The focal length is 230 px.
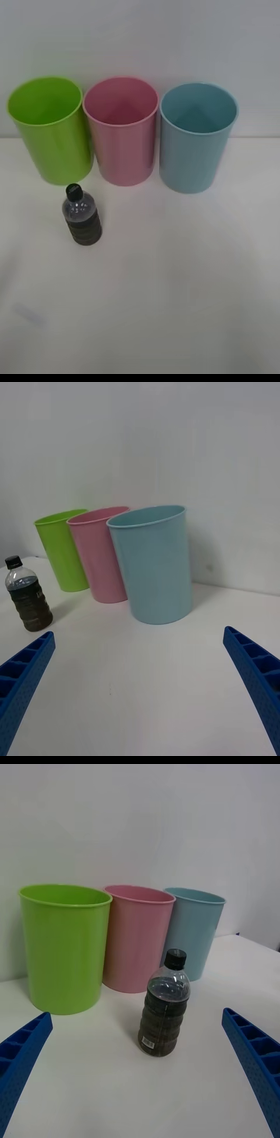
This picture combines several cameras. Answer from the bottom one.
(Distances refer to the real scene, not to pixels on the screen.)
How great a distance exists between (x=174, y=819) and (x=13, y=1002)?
584 mm

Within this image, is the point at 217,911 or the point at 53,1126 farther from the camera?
the point at 217,911

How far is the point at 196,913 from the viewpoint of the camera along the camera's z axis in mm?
541

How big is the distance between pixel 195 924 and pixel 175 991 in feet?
0.86

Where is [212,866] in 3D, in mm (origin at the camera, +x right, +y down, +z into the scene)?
(244, -282, 758)

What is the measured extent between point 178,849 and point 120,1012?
47.3 centimetres

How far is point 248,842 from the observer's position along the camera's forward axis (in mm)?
811

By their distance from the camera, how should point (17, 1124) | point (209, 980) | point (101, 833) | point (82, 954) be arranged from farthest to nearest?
1. point (209, 980)
2. point (101, 833)
3. point (82, 954)
4. point (17, 1124)

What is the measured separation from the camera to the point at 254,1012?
541 millimetres

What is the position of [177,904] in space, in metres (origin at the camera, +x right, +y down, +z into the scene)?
(0.090, -0.113, 0.546)

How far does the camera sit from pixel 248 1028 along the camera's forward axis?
0.430 feet

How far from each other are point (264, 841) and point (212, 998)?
2.224 ft

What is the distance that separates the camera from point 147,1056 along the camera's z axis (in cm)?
38.8

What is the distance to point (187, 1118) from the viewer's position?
0.984 ft

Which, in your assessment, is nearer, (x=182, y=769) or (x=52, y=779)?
(x=52, y=779)

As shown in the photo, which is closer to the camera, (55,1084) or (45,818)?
(55,1084)

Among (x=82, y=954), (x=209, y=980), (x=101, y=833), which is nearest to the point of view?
(x=82, y=954)

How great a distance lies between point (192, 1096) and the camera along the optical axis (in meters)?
0.33

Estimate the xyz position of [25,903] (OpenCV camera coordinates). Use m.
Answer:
(-0.182, -0.078, 0.365)

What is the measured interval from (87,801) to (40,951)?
31.6cm

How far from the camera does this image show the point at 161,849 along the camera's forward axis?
1.998ft

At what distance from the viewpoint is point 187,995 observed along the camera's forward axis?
349 mm

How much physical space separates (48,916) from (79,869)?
195 mm
